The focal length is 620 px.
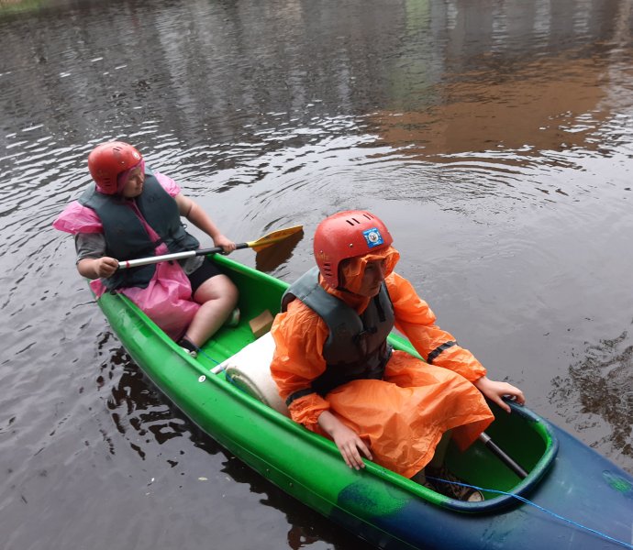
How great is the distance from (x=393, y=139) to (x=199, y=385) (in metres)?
5.86

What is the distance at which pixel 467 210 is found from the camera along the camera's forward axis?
6.68 metres

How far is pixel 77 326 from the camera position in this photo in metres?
5.55

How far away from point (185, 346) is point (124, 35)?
58.6 ft

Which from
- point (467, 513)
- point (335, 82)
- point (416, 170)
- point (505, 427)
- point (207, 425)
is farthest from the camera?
point (335, 82)

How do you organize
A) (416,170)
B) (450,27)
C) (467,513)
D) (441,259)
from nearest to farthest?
(467,513) → (441,259) → (416,170) → (450,27)

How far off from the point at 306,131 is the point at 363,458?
7468 mm

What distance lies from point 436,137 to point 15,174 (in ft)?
20.1

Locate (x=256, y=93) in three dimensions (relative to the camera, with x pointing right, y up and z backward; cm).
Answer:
(-118, 357, -1216)

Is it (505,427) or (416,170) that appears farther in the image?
(416,170)

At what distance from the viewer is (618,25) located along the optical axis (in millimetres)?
14391

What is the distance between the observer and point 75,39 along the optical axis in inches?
773

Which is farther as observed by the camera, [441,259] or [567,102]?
[567,102]

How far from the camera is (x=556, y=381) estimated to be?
168 inches

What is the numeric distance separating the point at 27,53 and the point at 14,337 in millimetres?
15377

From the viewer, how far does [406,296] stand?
333cm

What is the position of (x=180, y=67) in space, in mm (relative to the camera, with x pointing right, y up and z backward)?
(-3282, 5006, -14953)

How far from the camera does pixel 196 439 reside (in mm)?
4234

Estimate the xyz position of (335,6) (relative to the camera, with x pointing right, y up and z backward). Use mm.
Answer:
(654, 9329, -21578)

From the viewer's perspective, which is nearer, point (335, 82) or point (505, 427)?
point (505, 427)

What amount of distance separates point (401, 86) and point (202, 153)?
424 centimetres

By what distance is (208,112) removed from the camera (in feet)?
36.9

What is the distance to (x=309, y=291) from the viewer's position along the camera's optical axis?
3.00 meters
